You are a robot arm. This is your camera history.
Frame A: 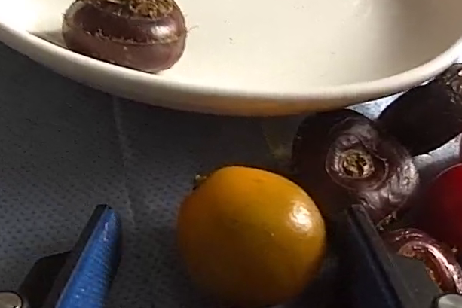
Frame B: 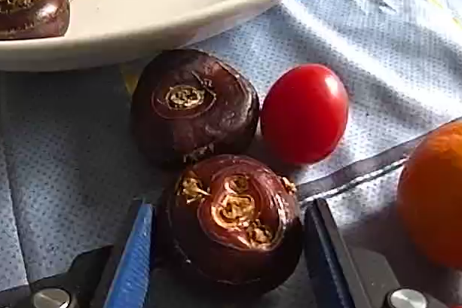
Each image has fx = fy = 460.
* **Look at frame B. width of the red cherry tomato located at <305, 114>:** 29 mm.
